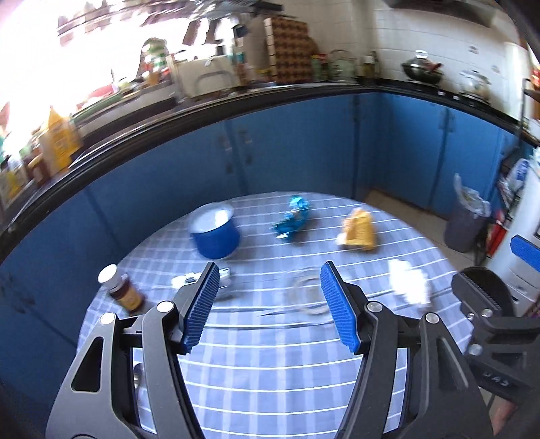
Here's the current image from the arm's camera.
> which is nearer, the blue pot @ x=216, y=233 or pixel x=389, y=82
the blue pot @ x=216, y=233
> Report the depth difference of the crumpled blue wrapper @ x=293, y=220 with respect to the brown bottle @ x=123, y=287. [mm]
98 mm
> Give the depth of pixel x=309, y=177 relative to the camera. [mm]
814 mm
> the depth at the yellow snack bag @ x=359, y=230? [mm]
274 mm
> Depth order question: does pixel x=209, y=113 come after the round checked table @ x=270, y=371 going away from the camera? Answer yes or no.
yes
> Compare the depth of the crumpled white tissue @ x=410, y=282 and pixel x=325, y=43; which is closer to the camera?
the crumpled white tissue @ x=410, y=282
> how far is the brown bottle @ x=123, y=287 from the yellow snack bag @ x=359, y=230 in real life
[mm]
334 mm
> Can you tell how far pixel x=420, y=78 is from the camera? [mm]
873 mm
